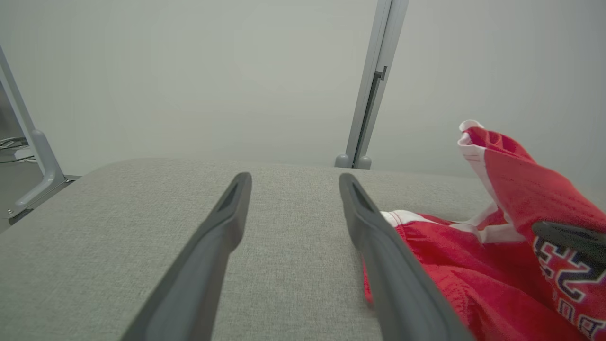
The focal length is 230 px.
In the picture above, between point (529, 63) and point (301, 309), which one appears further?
point (529, 63)

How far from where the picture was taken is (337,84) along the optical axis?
61.2 cm

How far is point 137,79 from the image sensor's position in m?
0.619

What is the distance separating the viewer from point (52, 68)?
1.988ft

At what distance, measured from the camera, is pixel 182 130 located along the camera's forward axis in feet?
2.270

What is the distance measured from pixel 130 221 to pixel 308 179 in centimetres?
23.3

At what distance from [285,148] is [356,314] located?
0.562 metres

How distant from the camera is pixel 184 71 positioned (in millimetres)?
605

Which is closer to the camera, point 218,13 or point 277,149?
point 218,13

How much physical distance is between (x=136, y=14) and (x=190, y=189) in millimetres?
508

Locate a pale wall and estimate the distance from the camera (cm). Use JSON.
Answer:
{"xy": [189, 71], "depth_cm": 60.6}

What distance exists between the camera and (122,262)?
216mm

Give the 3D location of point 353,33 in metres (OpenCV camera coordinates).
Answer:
(0.124, -0.310, 0.551)

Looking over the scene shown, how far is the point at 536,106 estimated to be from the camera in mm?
620

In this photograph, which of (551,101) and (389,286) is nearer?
(389,286)

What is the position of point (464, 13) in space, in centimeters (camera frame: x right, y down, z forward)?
(37.6, -34.8, 51.9)

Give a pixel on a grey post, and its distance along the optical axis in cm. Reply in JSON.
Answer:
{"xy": [369, 95], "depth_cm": 63.1}

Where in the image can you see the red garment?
(473, 270)

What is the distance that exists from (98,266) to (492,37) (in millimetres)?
832

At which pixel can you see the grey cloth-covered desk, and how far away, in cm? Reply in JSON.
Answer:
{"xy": [119, 227], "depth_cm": 25.4}

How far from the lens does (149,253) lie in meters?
0.226
